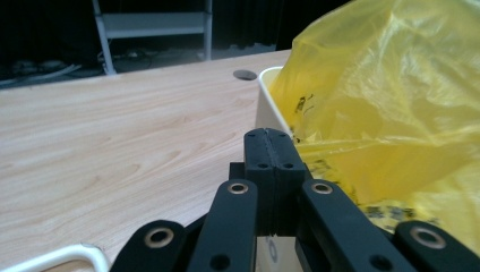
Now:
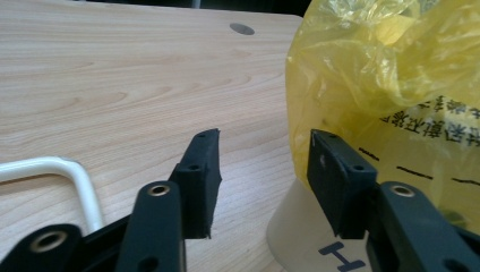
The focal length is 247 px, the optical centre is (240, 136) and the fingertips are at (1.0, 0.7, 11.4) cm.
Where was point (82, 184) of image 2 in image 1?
[100, 269]
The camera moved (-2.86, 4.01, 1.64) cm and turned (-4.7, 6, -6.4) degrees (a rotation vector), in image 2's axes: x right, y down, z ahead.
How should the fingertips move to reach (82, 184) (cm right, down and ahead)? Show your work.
Same point in image 1: (100, 269)
Lens distortion: small
Corrected for the turn = (100, 269) rotated by (4.7, -6, 6.4) degrees = (56, 234)
Disparity in y = 234 - 184 = 50 px
Pixels from centre = 234 - 136 = 98 px
Depth = (focal length * move down - pixels from centre * move ahead) / disparity = (247 * 4.01 - 98 * 1.64) / 50 = (990.47 - 160.72) / 50 = 829.75 / 50 = 16.6 cm
Right of the camera ≈ -10.8 cm
Down from the camera ≈ 3.2 cm
From the fingertips = (right, down, depth) - fingertips = (-10.8, 3.2, 16.6) - (1.0, 0.7, 11.4) = (-11.8, 2.5, 5.2) cm
Between the fingers? no
